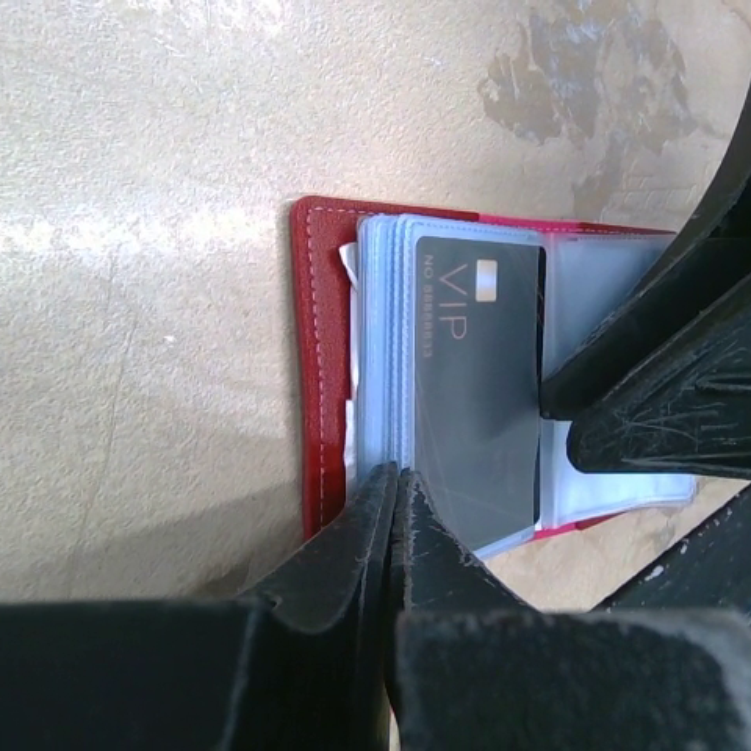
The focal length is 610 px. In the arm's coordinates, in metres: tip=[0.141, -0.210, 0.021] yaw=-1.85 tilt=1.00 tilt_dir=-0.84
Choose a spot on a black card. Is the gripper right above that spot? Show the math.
Black card: pixel (477, 340)
Spot straight below the gripper: (367, 473)
Offset right in the picture ≈ 0.026 m
Offset up in the picture ≈ 0.034 m
Picture right, in the arm's axes = (cos(yaw), sin(yaw)) = (cos(-1.85), sin(-1.85)) = (-0.276, -0.961)
Picture up, in the arm's axes = (-sin(yaw), cos(yaw)) = (0.961, -0.276)
Move = offset right * picture right + offset up * picture up = 0.026 * (-0.276, -0.961) + 0.034 * (0.961, -0.276) = (0.025, -0.034) m
New position = tip + move = (0.141, -0.210) + (0.025, -0.034) = (0.166, -0.244) m
Length of the move = sqrt(0.025^2 + (-0.034)^2) = 0.042 m
Lined up (within 0.02 m)? 0.042 >= 0.02, so no
